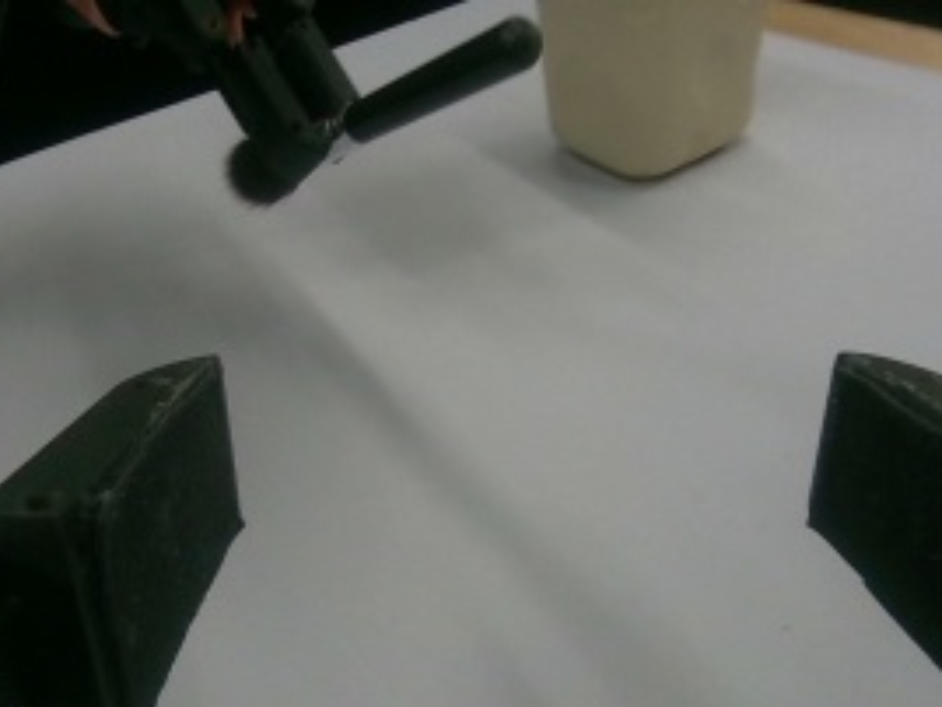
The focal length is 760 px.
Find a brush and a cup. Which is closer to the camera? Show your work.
Brush: pixel (432, 82), depth: about 18.9 cm
Cup: pixel (642, 82), depth: about 32.5 cm
Compare the depths: 18.9 < 32.5
Closer: brush
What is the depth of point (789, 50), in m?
0.452
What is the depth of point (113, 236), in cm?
41.4
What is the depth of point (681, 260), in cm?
31.5
